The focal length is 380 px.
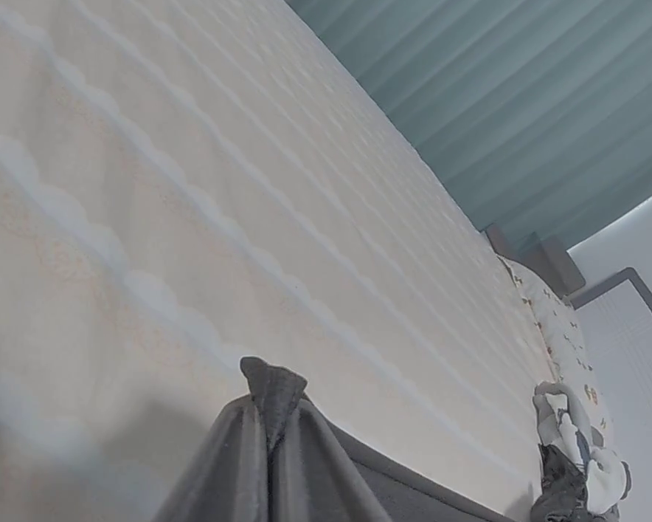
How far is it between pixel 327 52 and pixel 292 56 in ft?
1.242

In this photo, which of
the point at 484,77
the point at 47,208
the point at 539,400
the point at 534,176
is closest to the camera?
the point at 47,208

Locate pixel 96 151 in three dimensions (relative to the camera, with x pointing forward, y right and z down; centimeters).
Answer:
(17.2, -11.9, -5.5)

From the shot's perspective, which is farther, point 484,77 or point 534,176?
point 534,176

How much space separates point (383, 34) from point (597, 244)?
1.446 meters

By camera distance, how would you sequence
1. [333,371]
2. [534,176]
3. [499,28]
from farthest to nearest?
[534,176] > [499,28] > [333,371]

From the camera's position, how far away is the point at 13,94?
138 millimetres

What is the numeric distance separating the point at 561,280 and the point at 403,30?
1309mm

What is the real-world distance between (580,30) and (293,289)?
1.587 meters

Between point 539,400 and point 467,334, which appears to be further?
point 539,400

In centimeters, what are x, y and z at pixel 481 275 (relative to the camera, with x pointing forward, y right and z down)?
(90.0, 37.0, 3.9)

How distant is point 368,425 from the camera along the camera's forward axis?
255mm

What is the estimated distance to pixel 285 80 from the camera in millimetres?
485

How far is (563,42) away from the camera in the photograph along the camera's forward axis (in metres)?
1.197

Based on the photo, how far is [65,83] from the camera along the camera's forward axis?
0.170 metres

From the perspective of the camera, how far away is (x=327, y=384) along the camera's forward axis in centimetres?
24.2

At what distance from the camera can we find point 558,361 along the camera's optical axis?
107.1 cm

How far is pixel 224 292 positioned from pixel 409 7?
4.523 ft

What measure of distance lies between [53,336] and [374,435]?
209mm

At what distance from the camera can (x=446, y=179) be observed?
1626 mm

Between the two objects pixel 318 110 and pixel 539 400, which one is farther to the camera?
pixel 539 400

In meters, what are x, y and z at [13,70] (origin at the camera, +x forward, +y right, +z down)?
(0.142, -0.161, -0.096)

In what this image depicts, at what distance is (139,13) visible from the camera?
269 millimetres
